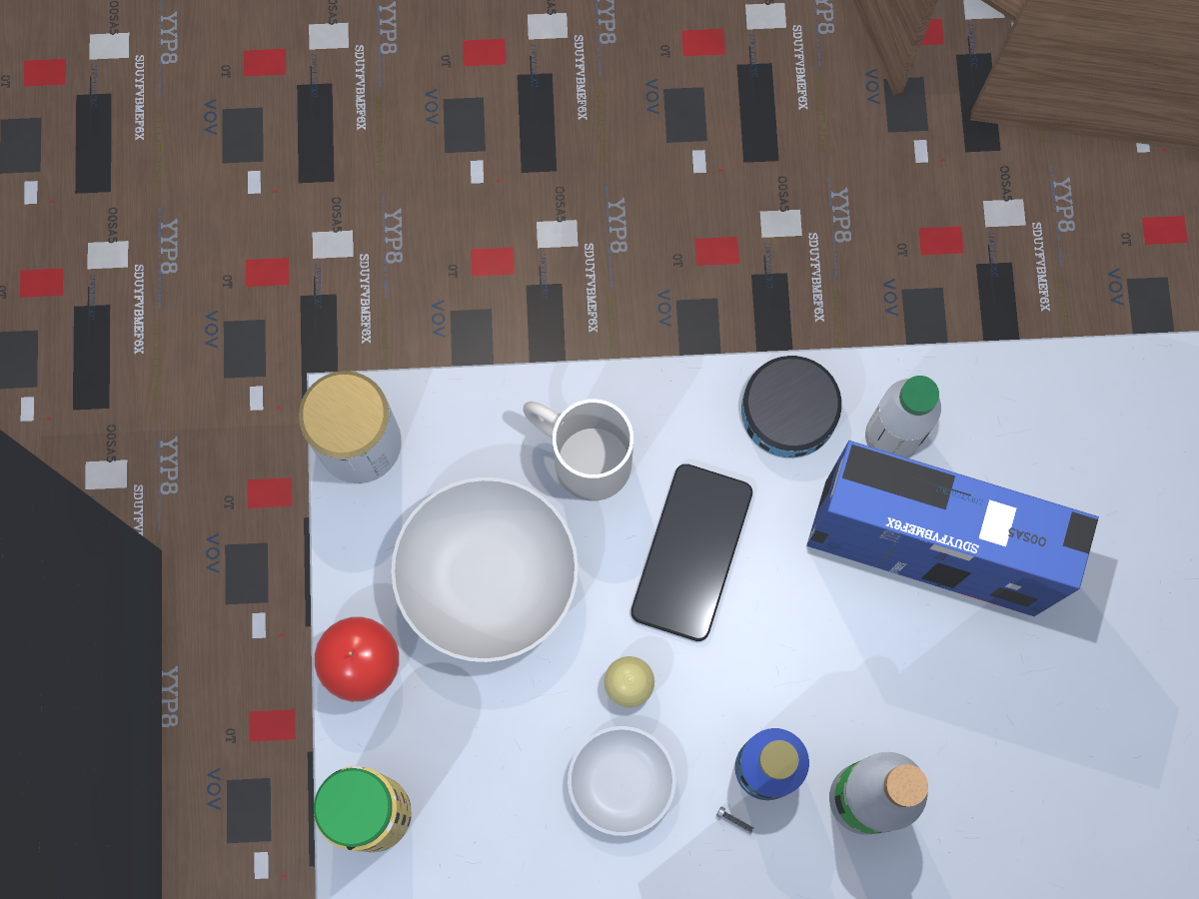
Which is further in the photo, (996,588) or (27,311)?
(27,311)

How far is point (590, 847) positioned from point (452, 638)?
20.9cm

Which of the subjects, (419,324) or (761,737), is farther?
(419,324)

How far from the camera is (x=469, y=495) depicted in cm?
164.6

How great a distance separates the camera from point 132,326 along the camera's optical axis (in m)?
2.650

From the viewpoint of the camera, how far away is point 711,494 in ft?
5.463

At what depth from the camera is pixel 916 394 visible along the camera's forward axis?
154.0cm

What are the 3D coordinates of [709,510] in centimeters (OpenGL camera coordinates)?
(9.5, -5.3, -166.2)

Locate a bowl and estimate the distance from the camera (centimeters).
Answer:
[621, 780], 161.6 centimeters

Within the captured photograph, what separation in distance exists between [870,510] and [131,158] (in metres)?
1.550

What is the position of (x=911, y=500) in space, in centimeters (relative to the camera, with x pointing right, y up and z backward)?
(24.4, -4.0, -150.6)

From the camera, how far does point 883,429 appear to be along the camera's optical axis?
1.602 metres

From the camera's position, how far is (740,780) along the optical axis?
1.592 meters

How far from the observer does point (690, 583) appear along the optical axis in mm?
1648

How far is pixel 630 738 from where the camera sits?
161.8 cm

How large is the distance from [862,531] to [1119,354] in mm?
334

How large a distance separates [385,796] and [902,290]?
1409 mm
